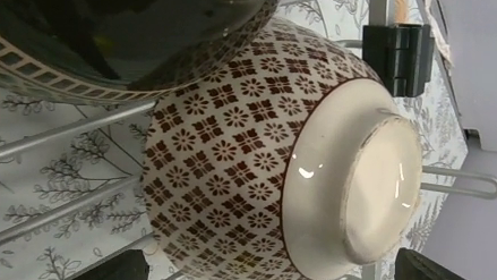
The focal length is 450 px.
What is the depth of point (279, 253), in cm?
14.6
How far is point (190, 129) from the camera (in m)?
0.142
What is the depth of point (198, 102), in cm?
14.2
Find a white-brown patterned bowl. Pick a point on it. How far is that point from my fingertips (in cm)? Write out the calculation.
Where the fingertips would meet: at (269, 258), depth ≈ 14.9 cm
White-brown patterned bowl: at (281, 176), depth ≈ 13.6 cm
Forward = object depth - fingertip depth = 13.6 - 14.9 = -1.3 cm
Right of the fingertips ≈ 0.4 cm
Down from the fingertips ≈ -2.7 cm
Distance = √(forward² + right² + down²) = √((-1.3)² + 0.4² + (-2.7)²) = 3.0 cm
